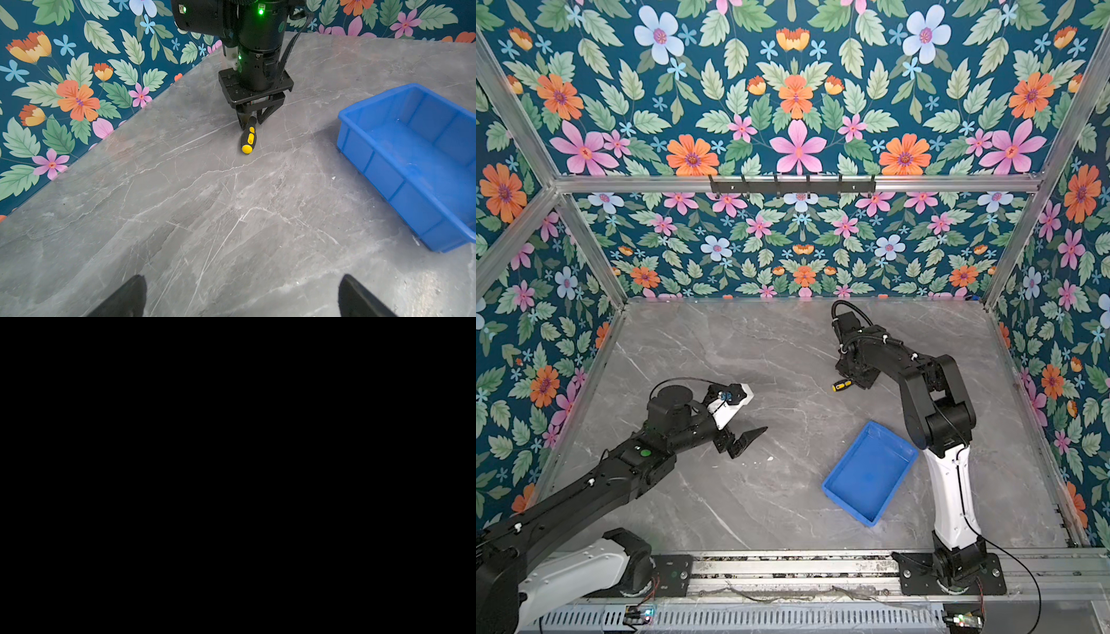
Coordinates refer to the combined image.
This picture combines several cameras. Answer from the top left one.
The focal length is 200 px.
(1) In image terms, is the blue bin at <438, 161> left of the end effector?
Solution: No
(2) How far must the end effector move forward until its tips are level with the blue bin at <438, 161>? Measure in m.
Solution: About 0.192 meters, forward only.
